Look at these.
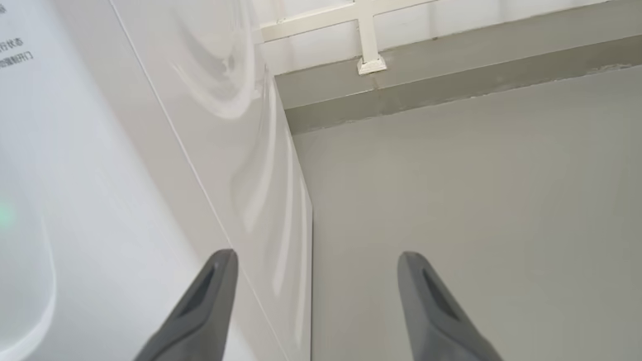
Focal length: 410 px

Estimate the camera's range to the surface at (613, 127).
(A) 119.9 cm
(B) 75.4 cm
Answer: B
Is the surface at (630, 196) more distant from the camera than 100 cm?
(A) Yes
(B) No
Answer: B
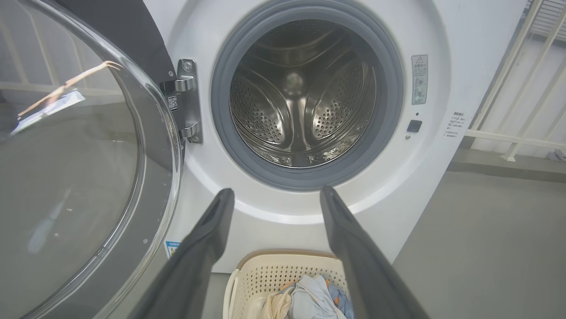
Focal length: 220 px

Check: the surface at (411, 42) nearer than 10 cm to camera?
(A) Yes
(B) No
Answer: B
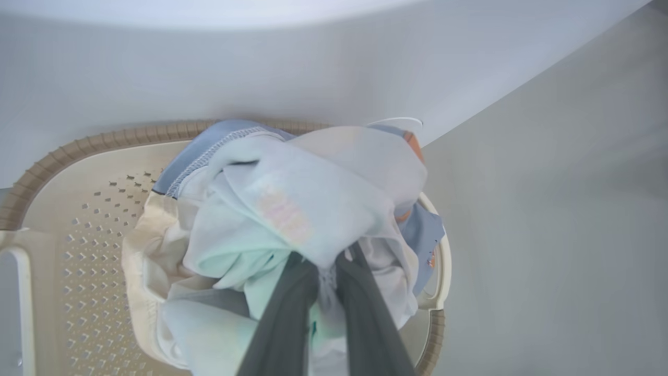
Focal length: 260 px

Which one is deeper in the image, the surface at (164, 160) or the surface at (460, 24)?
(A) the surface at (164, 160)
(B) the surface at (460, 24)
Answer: A
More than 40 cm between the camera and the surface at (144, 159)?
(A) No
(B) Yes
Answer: A
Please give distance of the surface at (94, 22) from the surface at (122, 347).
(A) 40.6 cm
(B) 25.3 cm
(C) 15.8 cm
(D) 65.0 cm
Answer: B
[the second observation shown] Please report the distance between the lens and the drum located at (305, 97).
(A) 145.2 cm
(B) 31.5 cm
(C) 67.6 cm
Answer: C
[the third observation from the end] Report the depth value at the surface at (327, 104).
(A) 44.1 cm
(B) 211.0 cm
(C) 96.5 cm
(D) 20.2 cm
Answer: C
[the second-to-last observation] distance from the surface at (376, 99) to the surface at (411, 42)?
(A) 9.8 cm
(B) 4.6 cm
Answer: A
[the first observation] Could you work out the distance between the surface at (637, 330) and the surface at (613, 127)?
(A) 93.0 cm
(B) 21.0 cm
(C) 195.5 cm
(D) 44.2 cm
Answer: D
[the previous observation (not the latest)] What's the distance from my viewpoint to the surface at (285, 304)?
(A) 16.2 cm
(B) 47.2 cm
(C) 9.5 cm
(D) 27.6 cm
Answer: B
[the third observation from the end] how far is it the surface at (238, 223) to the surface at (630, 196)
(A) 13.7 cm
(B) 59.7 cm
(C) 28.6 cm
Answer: B
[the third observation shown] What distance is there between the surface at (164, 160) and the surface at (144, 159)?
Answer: 1.2 cm.
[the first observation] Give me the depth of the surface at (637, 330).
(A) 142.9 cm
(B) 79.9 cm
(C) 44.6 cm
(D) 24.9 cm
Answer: C
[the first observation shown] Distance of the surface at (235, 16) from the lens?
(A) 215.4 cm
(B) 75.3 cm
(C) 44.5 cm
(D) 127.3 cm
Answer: C
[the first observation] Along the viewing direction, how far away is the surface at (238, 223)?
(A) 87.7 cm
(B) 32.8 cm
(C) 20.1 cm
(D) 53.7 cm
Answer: B
